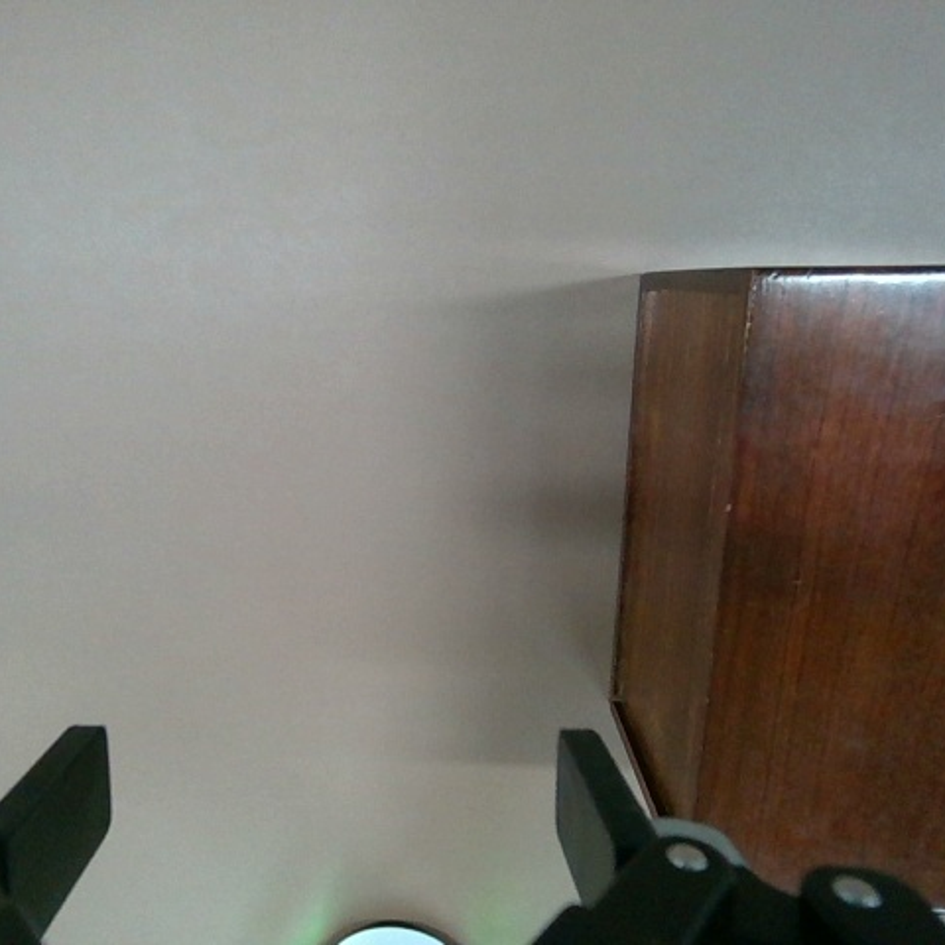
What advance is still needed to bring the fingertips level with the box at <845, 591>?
21.2 centimeters
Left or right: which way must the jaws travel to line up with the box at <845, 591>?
right
